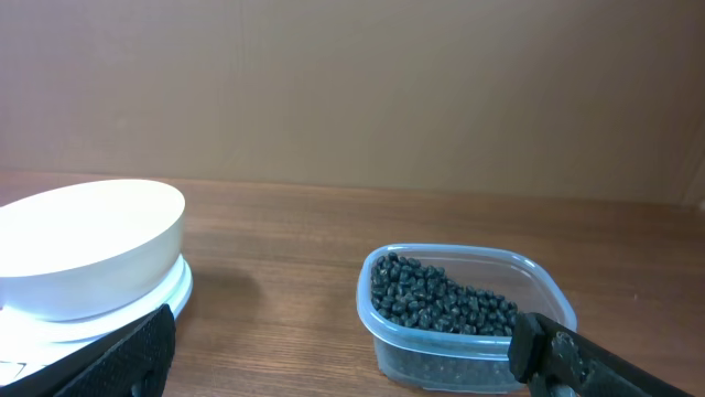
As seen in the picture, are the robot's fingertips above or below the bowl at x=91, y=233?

The robot's fingertips appear below the bowl at x=91, y=233 in the picture.

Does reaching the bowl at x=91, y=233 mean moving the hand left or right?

Left, that's it.

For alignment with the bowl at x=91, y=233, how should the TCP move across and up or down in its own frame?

Shift 27.2 centimeters left and 11.7 centimeters down.

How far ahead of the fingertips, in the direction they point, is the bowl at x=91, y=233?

About 25.0 centimeters, forward only.

